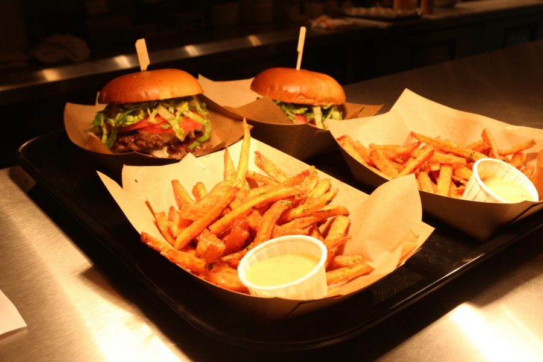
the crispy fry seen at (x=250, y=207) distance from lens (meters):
0.526
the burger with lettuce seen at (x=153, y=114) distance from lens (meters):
0.721
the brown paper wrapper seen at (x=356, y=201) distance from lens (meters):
0.550
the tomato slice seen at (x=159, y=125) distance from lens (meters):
0.726
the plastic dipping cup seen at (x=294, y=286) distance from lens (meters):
0.444
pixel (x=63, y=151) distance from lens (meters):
0.730
